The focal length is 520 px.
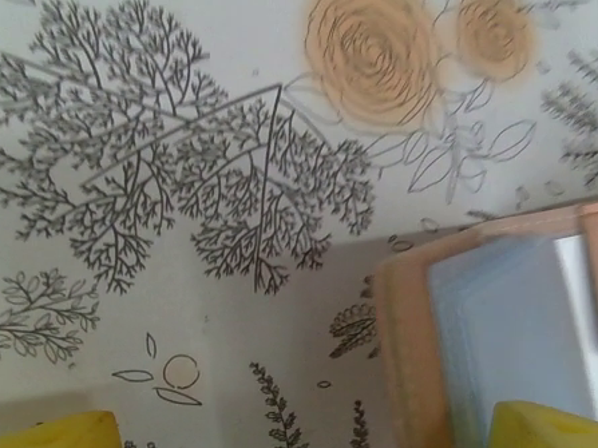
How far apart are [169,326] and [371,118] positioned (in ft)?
0.231

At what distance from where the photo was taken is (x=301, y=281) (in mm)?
121

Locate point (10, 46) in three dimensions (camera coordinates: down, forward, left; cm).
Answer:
(-3.4, 10.0, 5.6)

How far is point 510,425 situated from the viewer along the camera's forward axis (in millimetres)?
85

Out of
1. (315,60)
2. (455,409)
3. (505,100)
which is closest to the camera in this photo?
(455,409)

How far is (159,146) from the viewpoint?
0.110 metres

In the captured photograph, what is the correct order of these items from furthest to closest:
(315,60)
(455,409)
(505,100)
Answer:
(505,100) → (315,60) → (455,409)

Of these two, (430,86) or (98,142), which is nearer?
(98,142)

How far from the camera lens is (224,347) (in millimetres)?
112

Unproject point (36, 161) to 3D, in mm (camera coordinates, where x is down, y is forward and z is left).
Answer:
(-12, 101, 51)

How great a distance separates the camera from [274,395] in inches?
4.55

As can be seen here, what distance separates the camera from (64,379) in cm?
9.9

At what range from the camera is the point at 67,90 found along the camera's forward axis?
10.4cm

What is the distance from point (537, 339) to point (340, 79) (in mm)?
81

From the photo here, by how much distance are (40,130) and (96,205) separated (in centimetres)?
1.8

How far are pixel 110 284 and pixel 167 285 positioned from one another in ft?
0.038

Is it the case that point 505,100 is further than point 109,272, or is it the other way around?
point 505,100

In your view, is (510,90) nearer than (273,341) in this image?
No

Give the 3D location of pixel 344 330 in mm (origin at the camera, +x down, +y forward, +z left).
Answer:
(26, 124, -11)

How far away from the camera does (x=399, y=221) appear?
0.133 m

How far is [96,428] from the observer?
8.4 cm

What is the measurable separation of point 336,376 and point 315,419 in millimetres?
11
